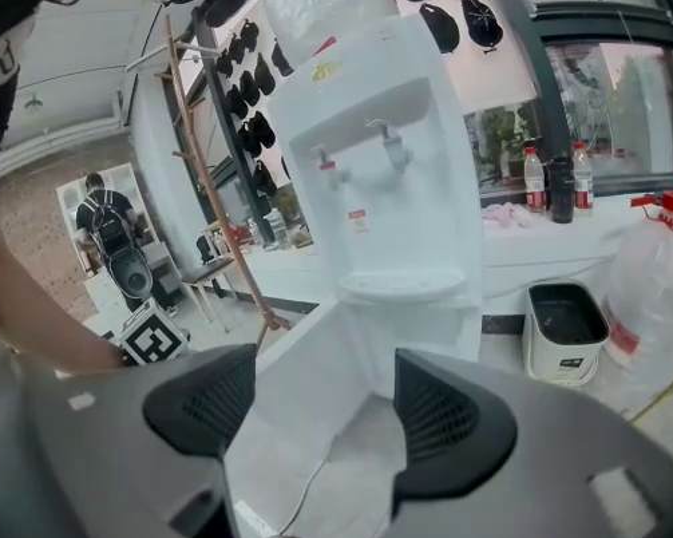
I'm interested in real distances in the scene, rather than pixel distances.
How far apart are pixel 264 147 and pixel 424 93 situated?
1.271 meters

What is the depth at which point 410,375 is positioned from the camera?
80mm

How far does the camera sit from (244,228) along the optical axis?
5.913 ft

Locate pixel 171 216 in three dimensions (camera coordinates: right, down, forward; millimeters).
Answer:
(-1784, -543, 1769)

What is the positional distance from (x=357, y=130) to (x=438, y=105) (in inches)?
4.96

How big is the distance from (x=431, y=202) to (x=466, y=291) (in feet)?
0.504

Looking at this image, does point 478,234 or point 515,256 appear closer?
point 478,234

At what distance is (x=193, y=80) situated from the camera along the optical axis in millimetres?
1096

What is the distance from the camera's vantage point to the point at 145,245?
194.3cm

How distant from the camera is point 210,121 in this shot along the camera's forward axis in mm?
1207

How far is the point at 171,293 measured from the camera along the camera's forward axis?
2220mm

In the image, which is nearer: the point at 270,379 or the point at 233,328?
the point at 270,379

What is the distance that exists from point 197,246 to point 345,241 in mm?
1961

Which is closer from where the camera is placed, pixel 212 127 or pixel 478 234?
pixel 478 234

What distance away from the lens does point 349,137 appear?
287 mm

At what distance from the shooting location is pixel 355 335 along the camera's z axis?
51.5 centimetres

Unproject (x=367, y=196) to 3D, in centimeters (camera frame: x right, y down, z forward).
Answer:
(5.4, -12.6, 33.6)

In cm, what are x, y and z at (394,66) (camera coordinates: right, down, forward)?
(7.8, -25.8, 18.4)

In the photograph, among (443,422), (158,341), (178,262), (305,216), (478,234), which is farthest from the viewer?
(178,262)

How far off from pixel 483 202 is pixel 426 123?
65.7 centimetres

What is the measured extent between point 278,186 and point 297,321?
887mm

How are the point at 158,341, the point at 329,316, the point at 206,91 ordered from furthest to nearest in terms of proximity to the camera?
the point at 206,91, the point at 329,316, the point at 158,341

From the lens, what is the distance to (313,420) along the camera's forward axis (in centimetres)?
42.9
